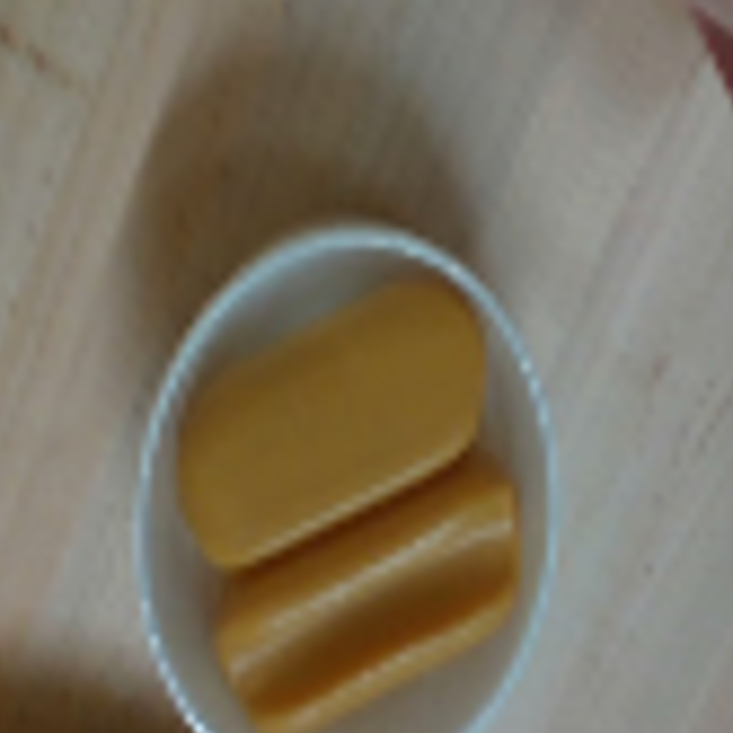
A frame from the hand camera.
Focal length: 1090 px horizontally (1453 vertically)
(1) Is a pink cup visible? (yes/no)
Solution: No.
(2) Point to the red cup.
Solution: Not in frame.
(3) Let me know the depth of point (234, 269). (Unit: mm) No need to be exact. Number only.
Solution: 297
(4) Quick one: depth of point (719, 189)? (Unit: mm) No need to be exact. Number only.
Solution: 306
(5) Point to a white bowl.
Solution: (198, 569)
